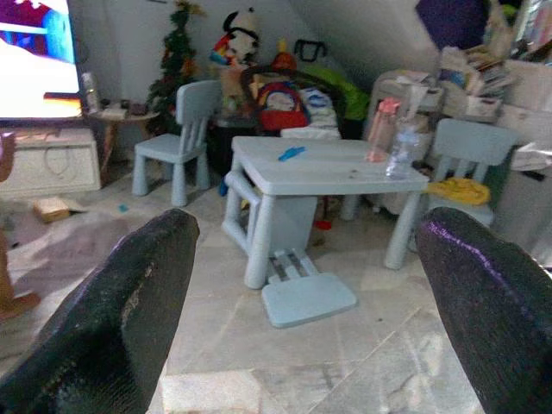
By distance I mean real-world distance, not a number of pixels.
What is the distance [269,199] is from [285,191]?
0.214ft

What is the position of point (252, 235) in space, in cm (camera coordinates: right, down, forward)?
(-9.7, 11.8, 139.3)

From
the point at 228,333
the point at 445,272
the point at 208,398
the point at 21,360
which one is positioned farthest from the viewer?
the point at 228,333

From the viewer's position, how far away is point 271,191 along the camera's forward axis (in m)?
1.183

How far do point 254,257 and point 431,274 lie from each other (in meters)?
1.228

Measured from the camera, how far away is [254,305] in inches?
50.30

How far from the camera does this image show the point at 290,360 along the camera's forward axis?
1101 millimetres

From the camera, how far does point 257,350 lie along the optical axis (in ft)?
3.654

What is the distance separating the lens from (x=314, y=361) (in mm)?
1108

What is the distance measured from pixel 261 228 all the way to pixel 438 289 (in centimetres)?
117.0

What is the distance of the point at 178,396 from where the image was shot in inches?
37.47

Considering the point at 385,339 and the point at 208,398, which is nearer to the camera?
the point at 208,398

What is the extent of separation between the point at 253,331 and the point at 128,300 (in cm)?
118.6

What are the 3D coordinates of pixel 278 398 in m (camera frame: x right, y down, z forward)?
(0.004, 0.547, 0.988)

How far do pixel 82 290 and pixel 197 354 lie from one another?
3.659 ft

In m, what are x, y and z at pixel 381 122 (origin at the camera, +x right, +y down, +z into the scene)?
(0.441, -0.351, 1.465)

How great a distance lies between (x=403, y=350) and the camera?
120.3cm

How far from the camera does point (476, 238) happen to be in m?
0.077

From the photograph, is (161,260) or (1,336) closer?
(161,260)

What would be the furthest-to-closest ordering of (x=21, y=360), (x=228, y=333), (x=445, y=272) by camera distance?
(x=228, y=333) → (x=445, y=272) → (x=21, y=360)

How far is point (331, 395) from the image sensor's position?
1019 mm

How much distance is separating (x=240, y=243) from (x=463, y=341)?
1.455m

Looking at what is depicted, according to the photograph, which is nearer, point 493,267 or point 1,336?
point 493,267
